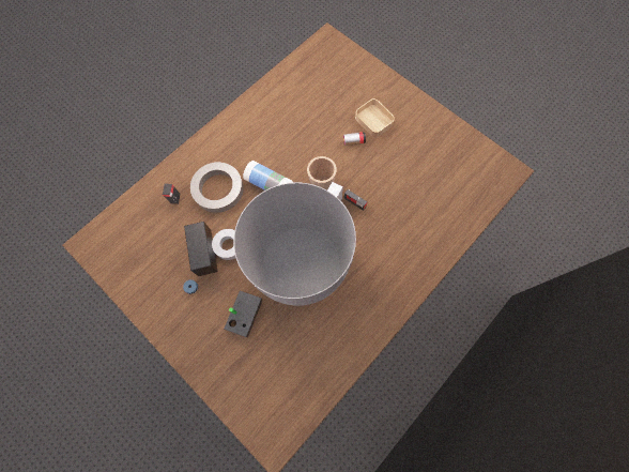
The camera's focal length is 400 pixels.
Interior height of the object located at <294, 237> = 7 inches
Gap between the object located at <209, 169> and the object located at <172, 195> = 1 inch
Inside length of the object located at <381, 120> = 3 inches
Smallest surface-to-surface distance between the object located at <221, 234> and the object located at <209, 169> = 2 inches
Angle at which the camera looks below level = 71°
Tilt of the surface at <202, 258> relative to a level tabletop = 1°
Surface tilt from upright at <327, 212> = 6°
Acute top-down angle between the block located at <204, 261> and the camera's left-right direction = 76°
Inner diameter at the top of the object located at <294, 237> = 8 inches
